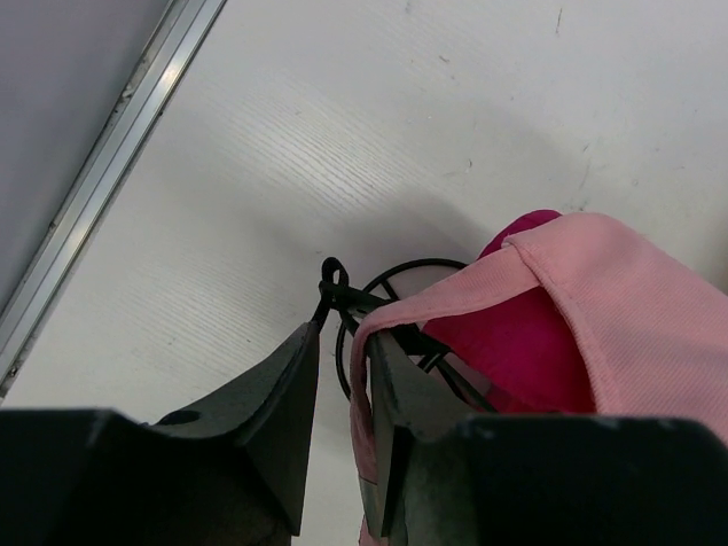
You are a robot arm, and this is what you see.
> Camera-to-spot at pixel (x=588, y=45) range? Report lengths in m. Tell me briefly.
0.322 m or so.
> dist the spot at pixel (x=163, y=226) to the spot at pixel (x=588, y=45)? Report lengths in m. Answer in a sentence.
I'd say 0.326 m.
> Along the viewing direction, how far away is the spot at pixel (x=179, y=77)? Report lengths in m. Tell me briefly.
0.302 m.
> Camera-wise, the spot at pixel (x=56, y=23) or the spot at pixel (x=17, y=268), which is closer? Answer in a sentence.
It looks like the spot at pixel (x=56, y=23) is nearer.
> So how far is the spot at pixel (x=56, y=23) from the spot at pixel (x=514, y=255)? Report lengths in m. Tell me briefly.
Somewhere around 0.282 m.
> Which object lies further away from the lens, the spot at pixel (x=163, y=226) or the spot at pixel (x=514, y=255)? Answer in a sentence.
It's the spot at pixel (x=163, y=226).
